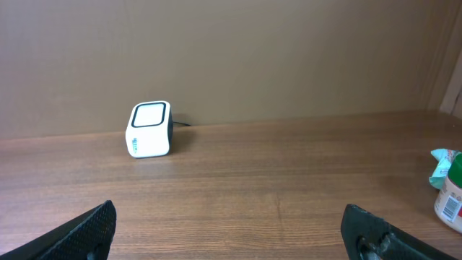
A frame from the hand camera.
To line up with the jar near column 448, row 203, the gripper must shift right.
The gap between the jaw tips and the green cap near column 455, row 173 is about 338 mm.
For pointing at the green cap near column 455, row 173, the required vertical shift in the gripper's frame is down.
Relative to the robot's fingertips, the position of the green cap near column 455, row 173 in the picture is higher.
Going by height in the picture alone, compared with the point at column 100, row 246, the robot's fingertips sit higher.
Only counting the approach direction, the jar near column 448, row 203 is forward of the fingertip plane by 158 mm.
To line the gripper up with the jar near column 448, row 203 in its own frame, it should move 276 mm to the right and 135 mm down.
